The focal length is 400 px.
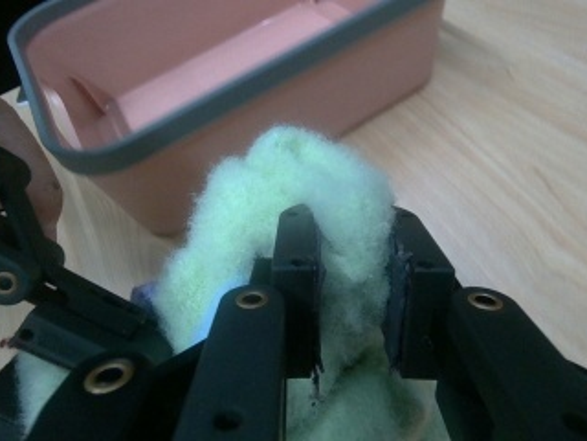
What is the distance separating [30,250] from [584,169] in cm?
27.9

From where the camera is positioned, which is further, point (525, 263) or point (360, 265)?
point (525, 263)

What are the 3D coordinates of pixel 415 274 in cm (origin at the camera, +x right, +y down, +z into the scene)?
(2.2, 1.0, 7.2)

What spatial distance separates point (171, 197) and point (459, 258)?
0.17 m

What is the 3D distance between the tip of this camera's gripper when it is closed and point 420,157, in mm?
176

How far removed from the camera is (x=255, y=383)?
5.1 cm

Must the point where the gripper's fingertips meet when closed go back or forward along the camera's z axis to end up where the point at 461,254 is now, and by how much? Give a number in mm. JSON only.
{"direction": "forward", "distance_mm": 109}

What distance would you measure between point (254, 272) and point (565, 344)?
17.9cm

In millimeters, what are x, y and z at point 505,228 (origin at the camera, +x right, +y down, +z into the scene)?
(121, 5, 224)

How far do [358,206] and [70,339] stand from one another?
7.4cm

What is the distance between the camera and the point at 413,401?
0.08 metres

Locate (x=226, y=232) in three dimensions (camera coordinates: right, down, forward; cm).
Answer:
(-1.5, 0.3, 9.1)

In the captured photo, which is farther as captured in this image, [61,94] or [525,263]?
[61,94]

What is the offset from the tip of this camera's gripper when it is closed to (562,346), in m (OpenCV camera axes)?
(0.116, 0.054, 0.073)

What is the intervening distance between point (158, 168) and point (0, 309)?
0.15 meters

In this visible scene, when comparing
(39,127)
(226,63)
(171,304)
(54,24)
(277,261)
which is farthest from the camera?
(226,63)

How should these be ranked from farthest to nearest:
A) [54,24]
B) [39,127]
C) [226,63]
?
1. [226,63]
2. [54,24]
3. [39,127]

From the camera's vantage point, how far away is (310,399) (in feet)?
0.28

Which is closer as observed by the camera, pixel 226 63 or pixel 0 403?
pixel 0 403

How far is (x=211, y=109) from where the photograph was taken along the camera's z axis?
0.20 m

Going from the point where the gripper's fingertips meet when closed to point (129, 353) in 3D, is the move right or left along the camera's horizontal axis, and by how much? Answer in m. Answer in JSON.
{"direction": "left", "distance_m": 0.036}

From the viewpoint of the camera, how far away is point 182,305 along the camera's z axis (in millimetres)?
93

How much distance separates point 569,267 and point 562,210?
0.120 feet

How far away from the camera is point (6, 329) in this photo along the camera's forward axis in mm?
250

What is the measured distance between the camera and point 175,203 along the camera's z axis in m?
0.24

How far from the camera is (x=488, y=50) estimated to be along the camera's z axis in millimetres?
310

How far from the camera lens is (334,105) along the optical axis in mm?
257
